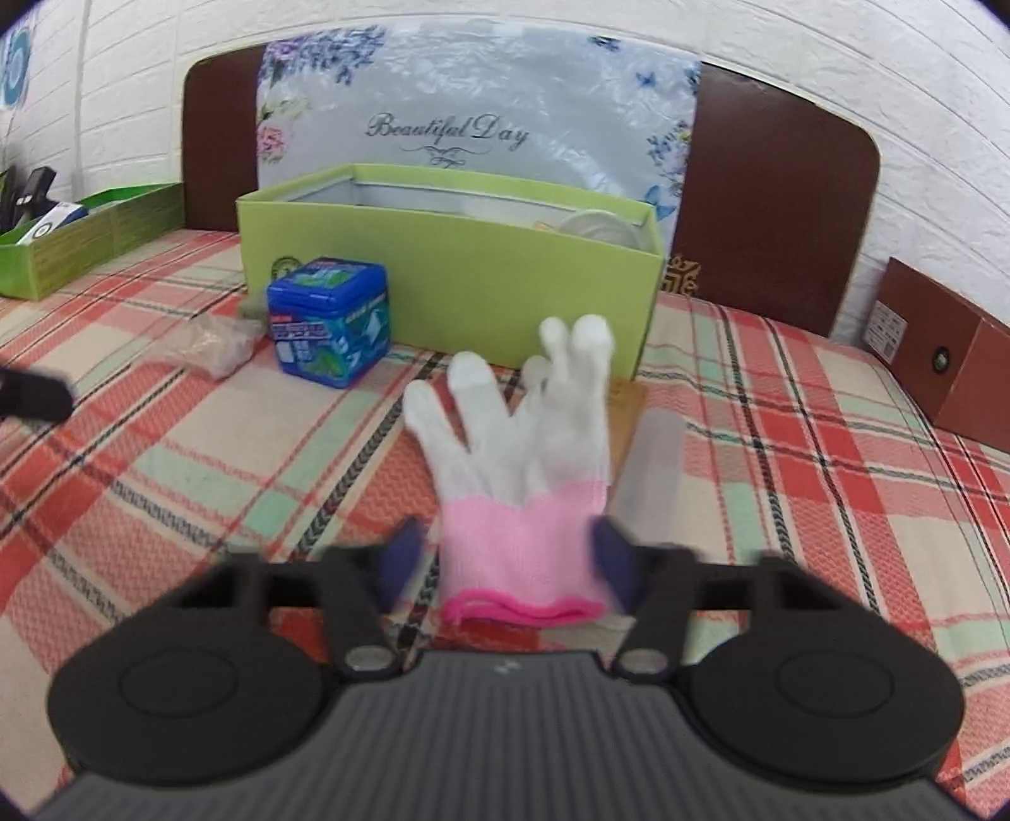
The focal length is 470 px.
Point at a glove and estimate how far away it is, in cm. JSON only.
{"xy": [524, 480], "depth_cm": 18.2}
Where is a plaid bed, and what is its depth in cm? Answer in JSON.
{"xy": [790, 455], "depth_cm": 24.3}
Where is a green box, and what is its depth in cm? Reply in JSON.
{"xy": [455, 278], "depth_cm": 25.3}
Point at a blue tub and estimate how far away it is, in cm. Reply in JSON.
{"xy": [329, 323], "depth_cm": 22.1}
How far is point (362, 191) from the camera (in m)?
0.388
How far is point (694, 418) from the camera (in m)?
0.264
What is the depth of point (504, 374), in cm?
27.4
